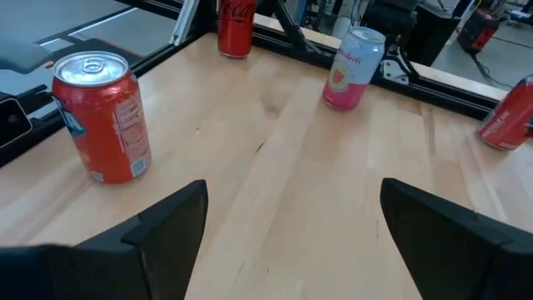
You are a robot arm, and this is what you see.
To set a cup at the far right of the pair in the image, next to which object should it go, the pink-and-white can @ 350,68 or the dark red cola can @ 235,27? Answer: The pink-and-white can.
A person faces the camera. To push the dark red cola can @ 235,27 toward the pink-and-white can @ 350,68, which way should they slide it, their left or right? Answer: Left.
